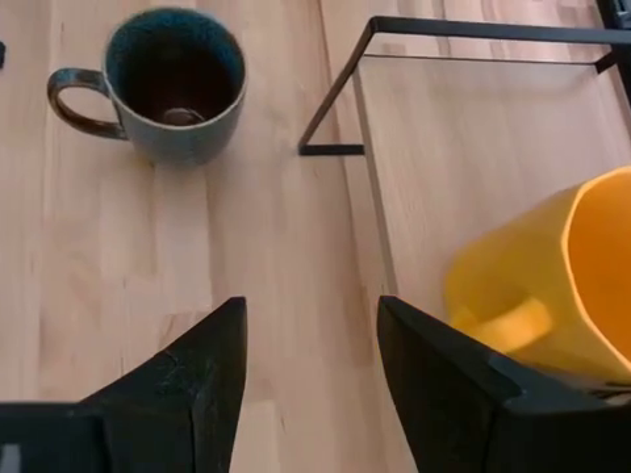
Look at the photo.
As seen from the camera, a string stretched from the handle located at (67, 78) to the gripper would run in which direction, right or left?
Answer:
right
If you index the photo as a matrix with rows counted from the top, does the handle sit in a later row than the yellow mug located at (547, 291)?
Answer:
no
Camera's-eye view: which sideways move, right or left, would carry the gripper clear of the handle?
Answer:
right
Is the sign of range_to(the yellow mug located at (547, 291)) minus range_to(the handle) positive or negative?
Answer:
negative
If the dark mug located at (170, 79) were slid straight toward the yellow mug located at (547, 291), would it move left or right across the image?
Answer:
right
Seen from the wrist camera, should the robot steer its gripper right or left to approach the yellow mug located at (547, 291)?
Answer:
right
